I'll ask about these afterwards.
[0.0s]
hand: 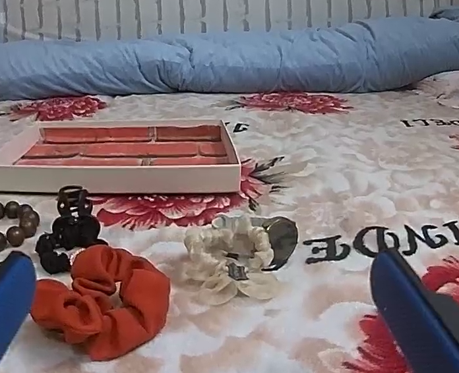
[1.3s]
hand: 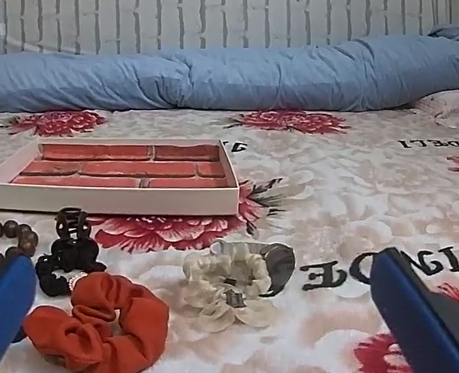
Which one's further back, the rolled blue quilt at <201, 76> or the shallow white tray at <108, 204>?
rolled blue quilt

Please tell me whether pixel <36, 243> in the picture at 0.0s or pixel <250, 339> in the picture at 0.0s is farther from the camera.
pixel <36, 243> in the picture at 0.0s

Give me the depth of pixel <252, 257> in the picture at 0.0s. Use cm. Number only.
35.3

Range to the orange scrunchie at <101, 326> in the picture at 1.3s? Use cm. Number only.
23.8

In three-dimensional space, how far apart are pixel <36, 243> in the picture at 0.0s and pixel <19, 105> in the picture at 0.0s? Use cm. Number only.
80.6

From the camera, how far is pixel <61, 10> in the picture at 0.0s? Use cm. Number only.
136.9

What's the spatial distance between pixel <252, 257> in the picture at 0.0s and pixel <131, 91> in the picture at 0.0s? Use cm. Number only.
84.0

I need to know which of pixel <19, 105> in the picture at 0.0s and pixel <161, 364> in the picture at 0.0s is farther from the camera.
pixel <19, 105> in the picture at 0.0s

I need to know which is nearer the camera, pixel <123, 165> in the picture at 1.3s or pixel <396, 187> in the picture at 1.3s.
pixel <396, 187> in the picture at 1.3s

